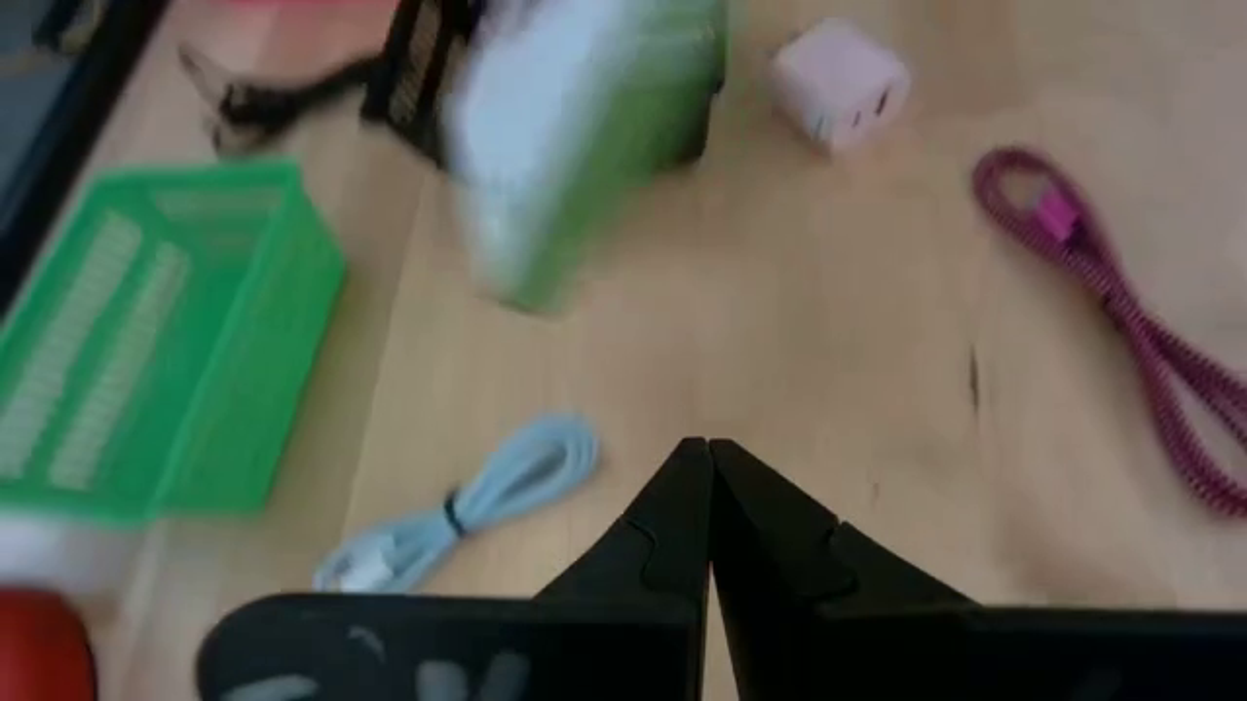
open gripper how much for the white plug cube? around 5.2 cm
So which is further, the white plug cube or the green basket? the green basket
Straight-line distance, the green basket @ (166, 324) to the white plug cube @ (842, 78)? around 33.3 cm
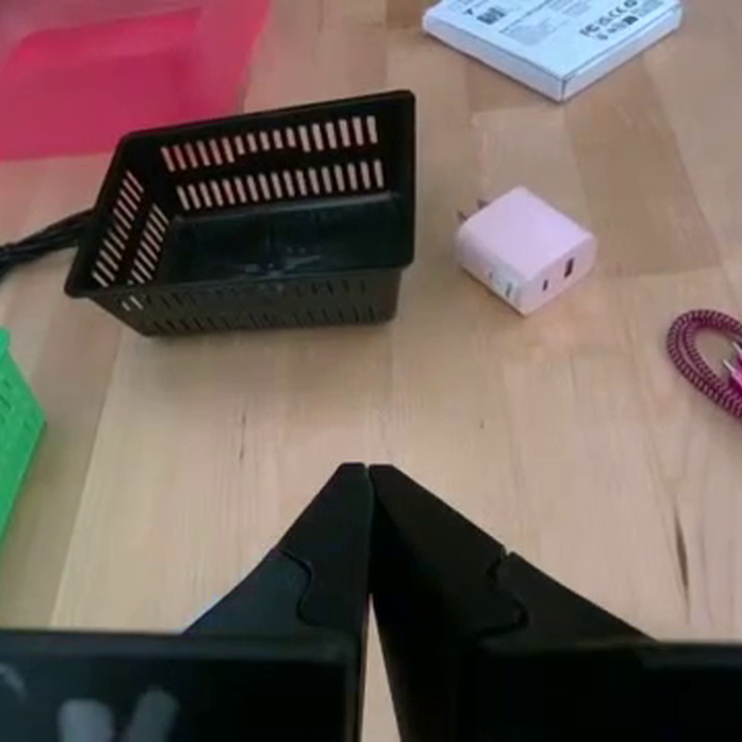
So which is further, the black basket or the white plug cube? the black basket
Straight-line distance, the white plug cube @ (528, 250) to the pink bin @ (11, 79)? around 32.5 cm
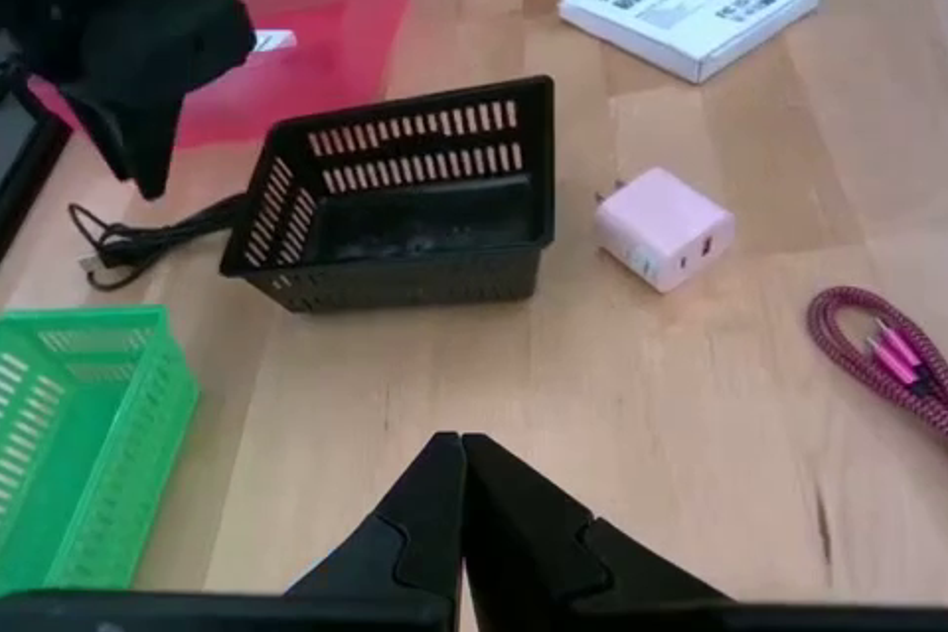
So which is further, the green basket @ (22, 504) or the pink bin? the pink bin
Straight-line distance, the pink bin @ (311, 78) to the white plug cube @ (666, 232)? around 23.8 cm
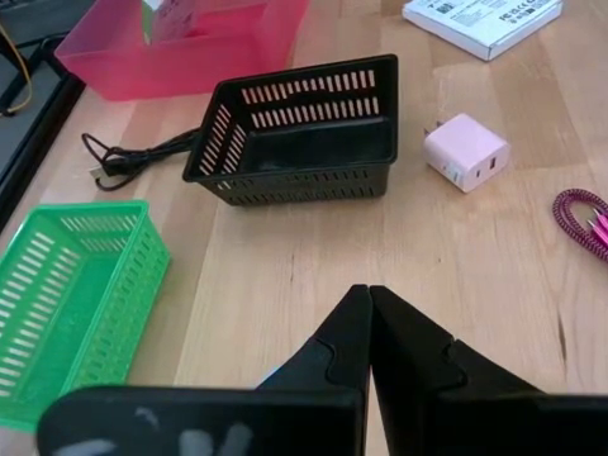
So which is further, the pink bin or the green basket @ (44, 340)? the pink bin
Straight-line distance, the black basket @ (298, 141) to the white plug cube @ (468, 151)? around 14.8 cm
